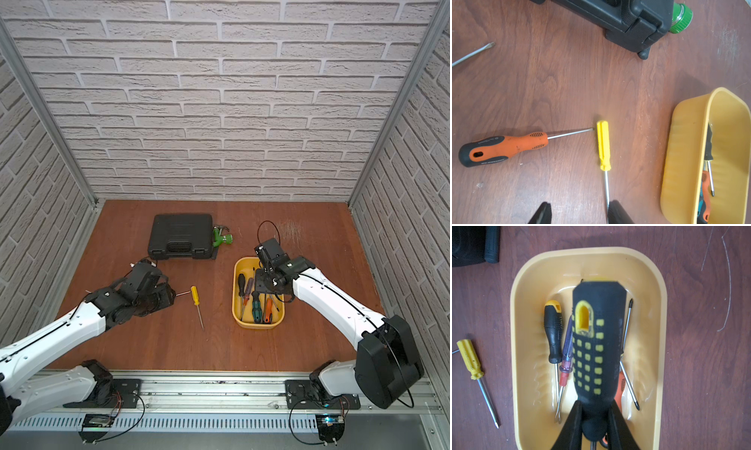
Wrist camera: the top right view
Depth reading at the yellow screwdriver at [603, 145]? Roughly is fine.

about 199 mm

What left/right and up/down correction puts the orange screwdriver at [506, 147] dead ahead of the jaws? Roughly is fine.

left by 76 mm, then up by 7 mm

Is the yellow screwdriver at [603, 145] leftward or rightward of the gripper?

right

